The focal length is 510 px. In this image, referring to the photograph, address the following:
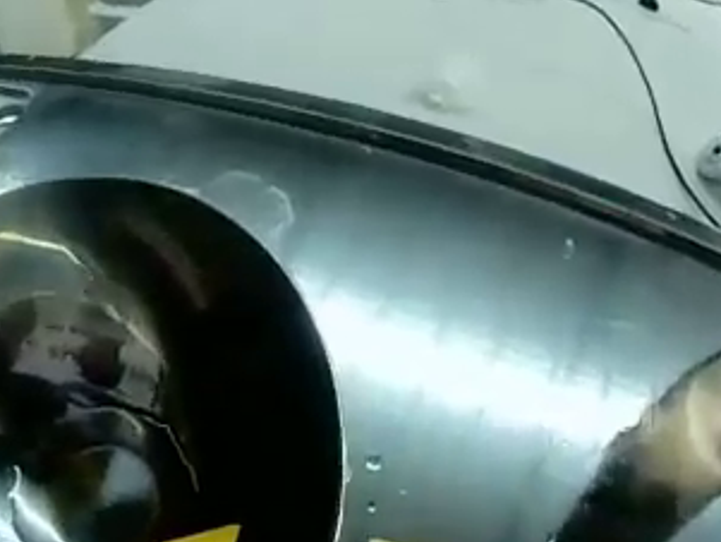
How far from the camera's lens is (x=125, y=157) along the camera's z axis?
305mm

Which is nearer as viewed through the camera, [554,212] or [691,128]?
[554,212]

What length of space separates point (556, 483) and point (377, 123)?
0.229 meters

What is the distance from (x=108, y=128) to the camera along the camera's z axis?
32.6 centimetres

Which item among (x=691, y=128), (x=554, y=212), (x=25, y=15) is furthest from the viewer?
(x=25, y=15)

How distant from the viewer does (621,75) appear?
1.592 feet

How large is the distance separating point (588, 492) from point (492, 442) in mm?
51

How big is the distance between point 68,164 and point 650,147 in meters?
0.486

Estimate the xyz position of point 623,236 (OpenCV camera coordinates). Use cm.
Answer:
(16.1, -2.2, 27.9)

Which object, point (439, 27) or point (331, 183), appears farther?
point (439, 27)

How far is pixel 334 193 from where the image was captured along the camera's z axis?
0.287 metres

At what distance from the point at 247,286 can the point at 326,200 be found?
152 mm

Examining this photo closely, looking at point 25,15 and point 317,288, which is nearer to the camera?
point 317,288

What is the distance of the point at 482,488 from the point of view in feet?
0.639

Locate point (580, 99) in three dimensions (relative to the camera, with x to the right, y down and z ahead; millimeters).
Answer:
(217, -168, 444)

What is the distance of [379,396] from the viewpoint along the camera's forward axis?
21.8 cm

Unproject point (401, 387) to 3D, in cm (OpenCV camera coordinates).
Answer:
(1.8, 5.1, 22.1)

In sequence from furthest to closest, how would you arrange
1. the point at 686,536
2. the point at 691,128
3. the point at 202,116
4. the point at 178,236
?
the point at 691,128, the point at 202,116, the point at 686,536, the point at 178,236

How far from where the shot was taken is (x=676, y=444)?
0.207 metres

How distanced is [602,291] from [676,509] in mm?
122

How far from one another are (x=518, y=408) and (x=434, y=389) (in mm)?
40

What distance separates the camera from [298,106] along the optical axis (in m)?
0.320

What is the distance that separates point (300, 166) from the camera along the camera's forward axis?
29.9 centimetres
